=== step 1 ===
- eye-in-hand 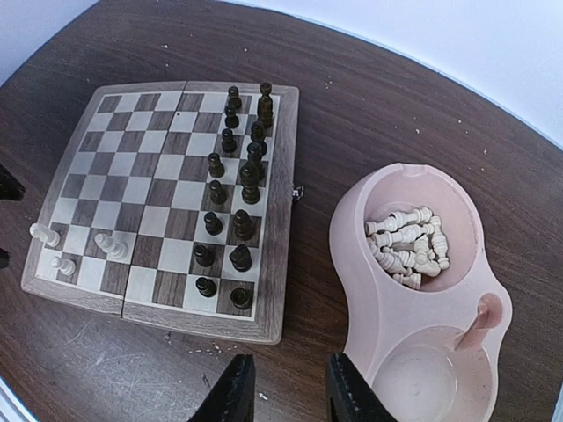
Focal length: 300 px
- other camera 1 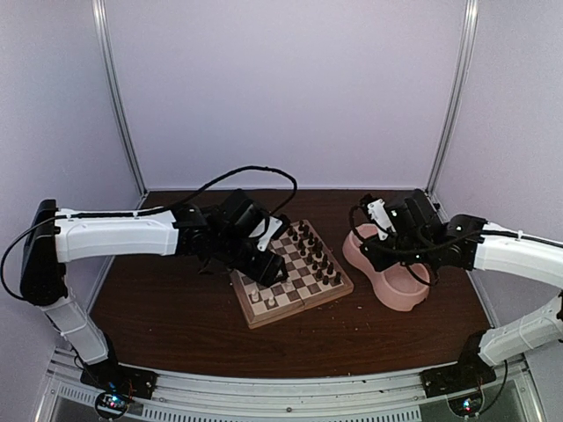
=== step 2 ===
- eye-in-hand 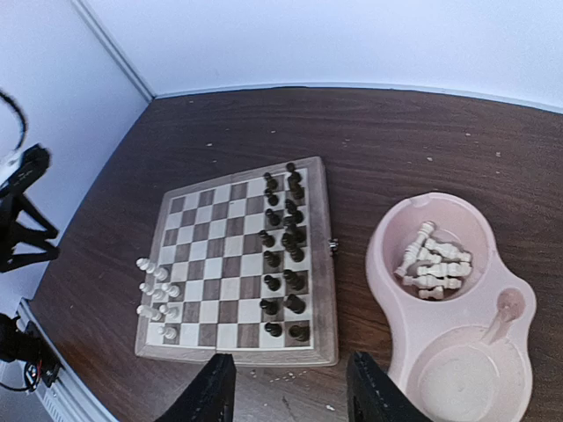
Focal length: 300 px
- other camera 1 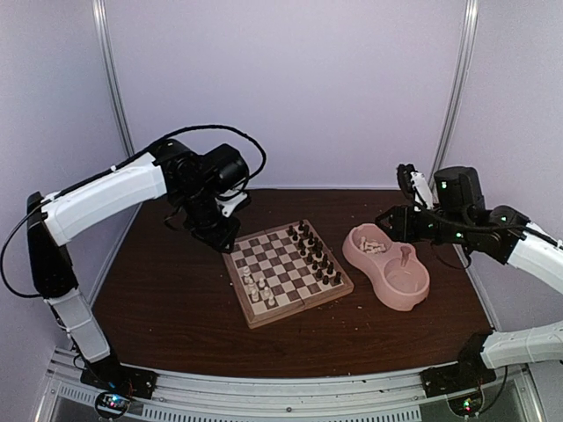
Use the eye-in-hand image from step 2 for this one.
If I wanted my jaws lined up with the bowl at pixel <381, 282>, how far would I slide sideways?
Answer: Just about 9.7 cm to the right.
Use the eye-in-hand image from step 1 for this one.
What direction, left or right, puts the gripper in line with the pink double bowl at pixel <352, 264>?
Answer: Right, that's it.
